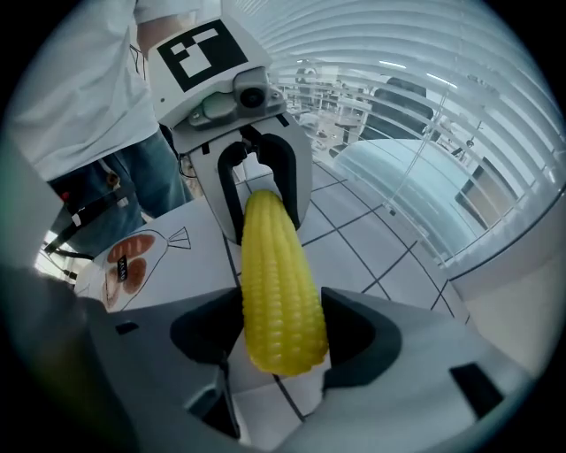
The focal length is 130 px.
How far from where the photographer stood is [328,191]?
18.5cm

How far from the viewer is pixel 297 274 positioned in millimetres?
79

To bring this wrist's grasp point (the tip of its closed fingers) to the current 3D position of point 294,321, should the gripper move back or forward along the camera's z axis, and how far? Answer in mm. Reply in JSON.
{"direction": "back", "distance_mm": 48}

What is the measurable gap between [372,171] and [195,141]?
0.281 metres

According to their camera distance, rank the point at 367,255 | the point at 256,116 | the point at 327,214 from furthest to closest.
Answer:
the point at 327,214
the point at 367,255
the point at 256,116

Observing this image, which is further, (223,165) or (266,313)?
(223,165)

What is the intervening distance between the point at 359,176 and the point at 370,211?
0.119 m

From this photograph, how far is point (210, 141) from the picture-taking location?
95 mm

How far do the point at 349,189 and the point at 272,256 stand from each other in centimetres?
16.4

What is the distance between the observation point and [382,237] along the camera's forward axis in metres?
0.137

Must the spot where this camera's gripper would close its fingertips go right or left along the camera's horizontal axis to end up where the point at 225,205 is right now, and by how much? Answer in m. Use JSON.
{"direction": "left", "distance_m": 0.043}

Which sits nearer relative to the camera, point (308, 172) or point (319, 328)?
point (319, 328)

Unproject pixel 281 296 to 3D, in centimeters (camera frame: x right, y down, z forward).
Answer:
(-0.1, 4.0, 6.8)

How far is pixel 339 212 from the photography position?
0.527ft

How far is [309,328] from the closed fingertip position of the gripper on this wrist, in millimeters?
53

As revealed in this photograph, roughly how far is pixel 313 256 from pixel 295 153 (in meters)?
0.099

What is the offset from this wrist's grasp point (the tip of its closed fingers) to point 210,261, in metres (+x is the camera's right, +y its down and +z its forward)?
(-0.069, -0.014, 0.022)

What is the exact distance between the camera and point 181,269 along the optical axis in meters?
0.122

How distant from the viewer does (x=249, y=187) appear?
198mm

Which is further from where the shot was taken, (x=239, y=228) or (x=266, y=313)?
(x=239, y=228)

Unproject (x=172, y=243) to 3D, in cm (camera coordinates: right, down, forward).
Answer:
(-14.0, 2.5, 14.1)

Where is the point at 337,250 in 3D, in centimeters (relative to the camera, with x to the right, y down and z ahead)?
(5.6, 2.7, 13.1)

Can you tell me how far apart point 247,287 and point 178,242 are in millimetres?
127

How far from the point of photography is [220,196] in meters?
0.107

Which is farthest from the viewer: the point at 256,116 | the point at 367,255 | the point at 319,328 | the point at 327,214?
the point at 327,214

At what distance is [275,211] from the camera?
119 mm

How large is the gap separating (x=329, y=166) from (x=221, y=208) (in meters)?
0.201
